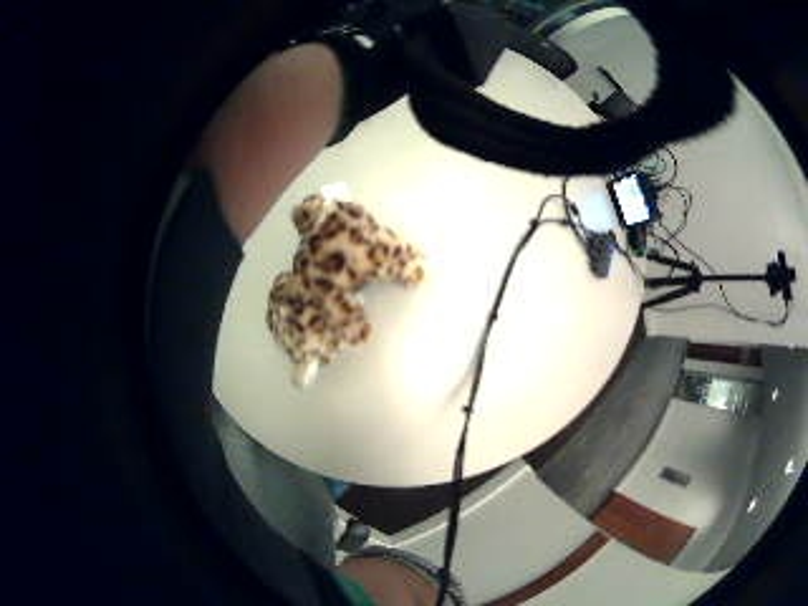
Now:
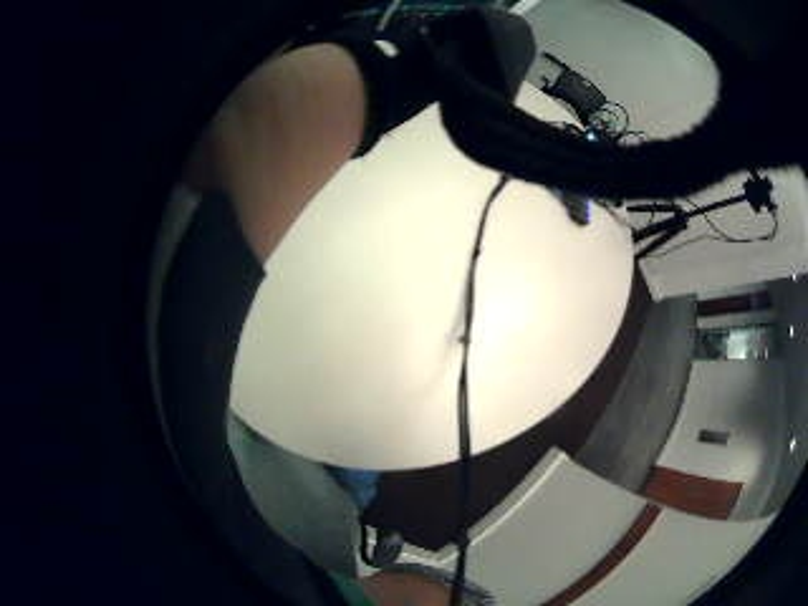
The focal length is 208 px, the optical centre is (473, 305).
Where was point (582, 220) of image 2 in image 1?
[602, 273]
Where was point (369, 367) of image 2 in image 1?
[370, 412]
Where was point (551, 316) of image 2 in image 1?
[548, 375]
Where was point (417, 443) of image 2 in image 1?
[406, 472]
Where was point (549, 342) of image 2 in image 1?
[540, 397]
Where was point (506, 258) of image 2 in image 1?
[519, 316]
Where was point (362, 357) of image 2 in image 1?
[363, 402]
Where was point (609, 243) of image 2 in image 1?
[621, 297]
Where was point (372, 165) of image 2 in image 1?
[390, 179]
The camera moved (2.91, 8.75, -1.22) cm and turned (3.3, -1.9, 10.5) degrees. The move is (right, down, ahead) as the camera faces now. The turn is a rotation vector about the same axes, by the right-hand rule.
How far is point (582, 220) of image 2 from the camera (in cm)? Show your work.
Same point in image 1: (602, 273)
Lens distortion: too large to triangulate
Depth: about 36.4 cm
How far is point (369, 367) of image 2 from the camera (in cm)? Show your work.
Same point in image 1: (370, 412)
Lens distortion: too large to triangulate
Depth: about 21.4 cm
